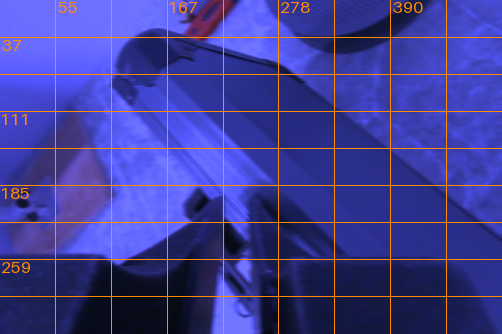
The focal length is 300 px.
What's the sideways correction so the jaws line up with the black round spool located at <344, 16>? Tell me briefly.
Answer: Estimate: 10.7 centimetres to the right.
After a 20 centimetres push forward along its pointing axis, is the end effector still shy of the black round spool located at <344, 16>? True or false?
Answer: true
